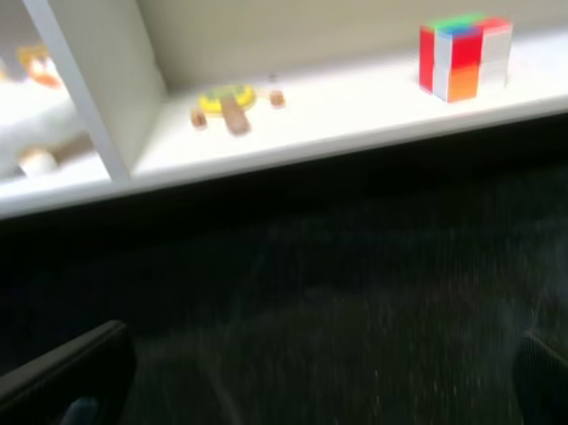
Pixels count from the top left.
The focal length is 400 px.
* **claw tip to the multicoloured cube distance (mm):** 258
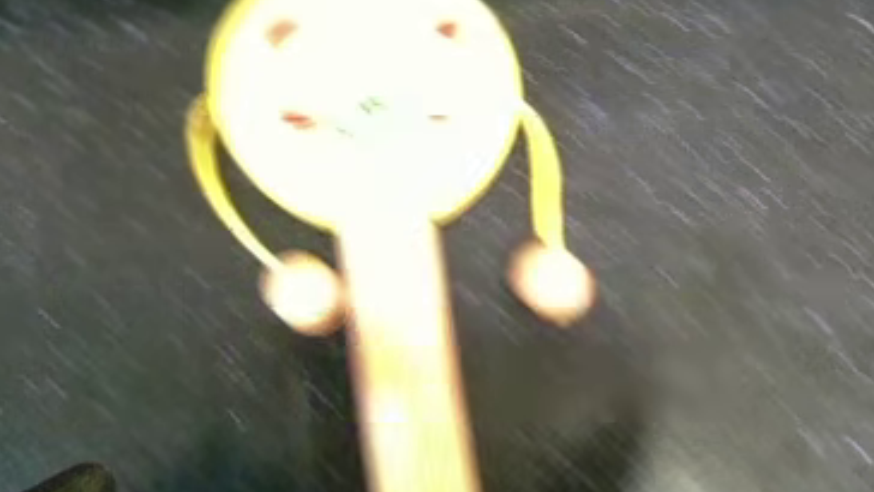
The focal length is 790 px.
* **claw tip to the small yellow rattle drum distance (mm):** 63
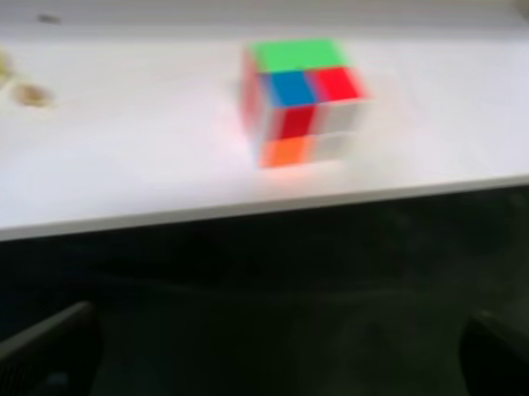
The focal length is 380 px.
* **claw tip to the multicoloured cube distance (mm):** 122
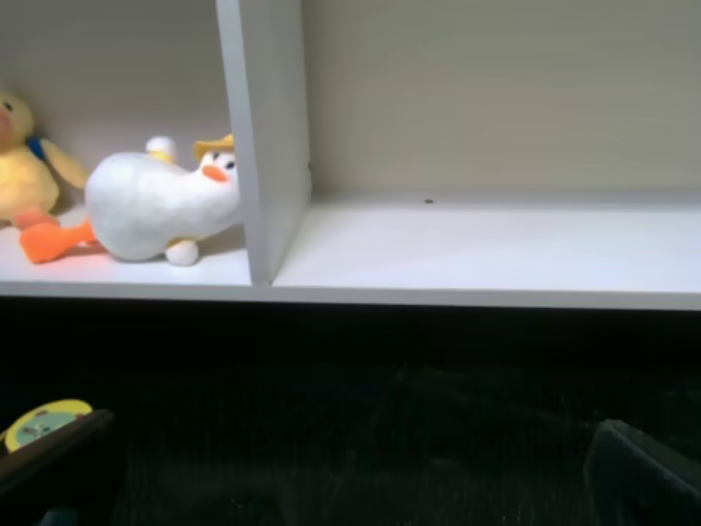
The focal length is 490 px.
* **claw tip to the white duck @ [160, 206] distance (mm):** 280
